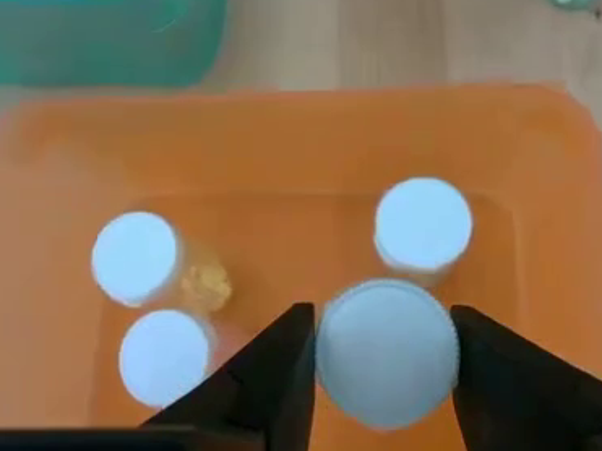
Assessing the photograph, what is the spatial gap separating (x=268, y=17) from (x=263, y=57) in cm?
2.2

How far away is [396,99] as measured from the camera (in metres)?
0.152

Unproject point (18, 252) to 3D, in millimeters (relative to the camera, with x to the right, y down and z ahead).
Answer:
(-96, 9, 185)

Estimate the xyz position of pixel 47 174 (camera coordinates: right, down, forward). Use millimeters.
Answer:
(-90, -18, 194)

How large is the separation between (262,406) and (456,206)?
3.65 inches

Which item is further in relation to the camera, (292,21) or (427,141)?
(292,21)

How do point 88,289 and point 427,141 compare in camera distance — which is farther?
point 88,289

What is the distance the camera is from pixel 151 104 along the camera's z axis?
0.548 ft

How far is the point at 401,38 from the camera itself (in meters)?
0.233

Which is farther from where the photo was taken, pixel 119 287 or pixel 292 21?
pixel 292 21

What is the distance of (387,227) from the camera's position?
143 mm

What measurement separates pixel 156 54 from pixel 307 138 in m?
0.081

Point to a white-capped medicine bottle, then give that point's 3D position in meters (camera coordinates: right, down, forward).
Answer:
[383, 357], at (0.015, 0.024, 0.093)

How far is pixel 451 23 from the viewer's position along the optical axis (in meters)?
0.231

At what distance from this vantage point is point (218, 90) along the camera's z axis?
0.242 metres

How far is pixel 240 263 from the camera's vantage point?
0.710ft

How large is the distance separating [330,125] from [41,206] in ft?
0.359

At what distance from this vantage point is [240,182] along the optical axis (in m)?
0.216
